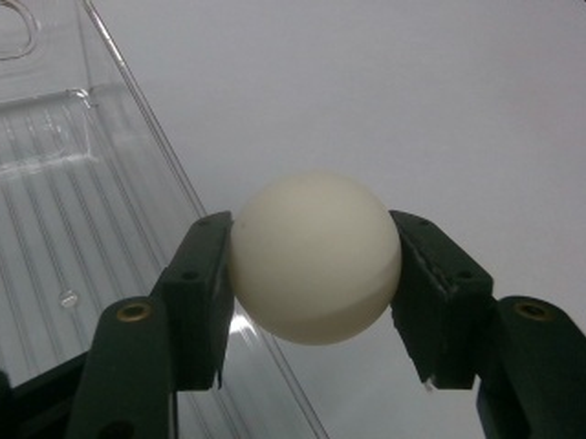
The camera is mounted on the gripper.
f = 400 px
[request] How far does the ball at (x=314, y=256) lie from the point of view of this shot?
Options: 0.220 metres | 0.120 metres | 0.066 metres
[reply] 0.066 metres
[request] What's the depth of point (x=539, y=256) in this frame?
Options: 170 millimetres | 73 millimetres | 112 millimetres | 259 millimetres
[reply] 259 millimetres
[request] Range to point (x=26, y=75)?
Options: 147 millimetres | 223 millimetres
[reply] 223 millimetres
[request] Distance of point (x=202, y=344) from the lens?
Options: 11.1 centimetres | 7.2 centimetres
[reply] 7.2 centimetres
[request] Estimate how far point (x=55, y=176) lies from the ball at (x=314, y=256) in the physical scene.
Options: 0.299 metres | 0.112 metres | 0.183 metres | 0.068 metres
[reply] 0.183 metres
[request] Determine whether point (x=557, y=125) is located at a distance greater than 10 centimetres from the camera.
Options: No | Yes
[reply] Yes
